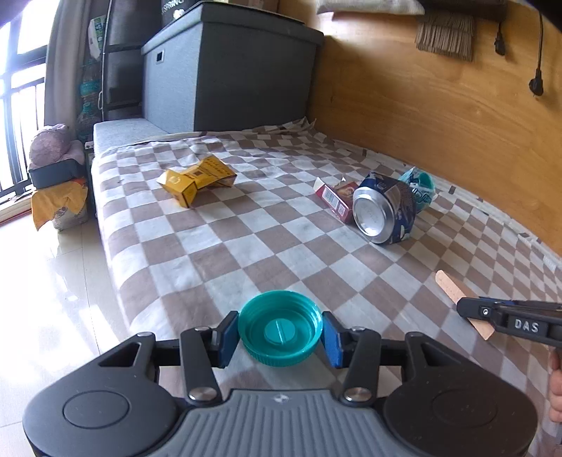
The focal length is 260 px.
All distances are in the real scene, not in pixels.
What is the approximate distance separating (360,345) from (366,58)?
2.311ft

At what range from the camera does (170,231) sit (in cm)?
25.0

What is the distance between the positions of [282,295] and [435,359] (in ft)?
0.306

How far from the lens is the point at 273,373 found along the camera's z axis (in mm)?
149

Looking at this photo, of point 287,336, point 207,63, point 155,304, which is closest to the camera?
point 287,336

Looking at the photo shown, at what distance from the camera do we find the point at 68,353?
605mm

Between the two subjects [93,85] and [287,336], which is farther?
[93,85]

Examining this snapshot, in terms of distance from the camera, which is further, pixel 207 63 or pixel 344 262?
pixel 207 63

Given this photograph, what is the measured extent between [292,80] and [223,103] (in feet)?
0.714

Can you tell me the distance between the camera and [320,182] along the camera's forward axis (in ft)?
1.164

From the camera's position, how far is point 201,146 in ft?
1.603

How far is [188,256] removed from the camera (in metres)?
0.225

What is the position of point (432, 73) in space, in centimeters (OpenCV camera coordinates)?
(33.4, -40.4, 39.9)

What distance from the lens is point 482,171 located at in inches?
15.96

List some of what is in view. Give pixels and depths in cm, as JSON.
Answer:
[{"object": "green lid", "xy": [280, 328], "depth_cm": 14.5}, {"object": "checkered bed", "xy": [281, 225], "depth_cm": 29.4}, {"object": "crushed blue can", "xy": [384, 214], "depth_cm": 26.6}, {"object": "yellow box", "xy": [197, 181], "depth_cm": 30.4}, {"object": "red box", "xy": [334, 198], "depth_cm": 32.9}, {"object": "checked bed", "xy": [224, 253], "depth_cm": 23.6}]

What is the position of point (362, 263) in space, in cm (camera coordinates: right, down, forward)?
(8.3, 0.7, 25.7)

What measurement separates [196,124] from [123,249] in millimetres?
432

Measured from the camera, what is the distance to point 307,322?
0.483 feet
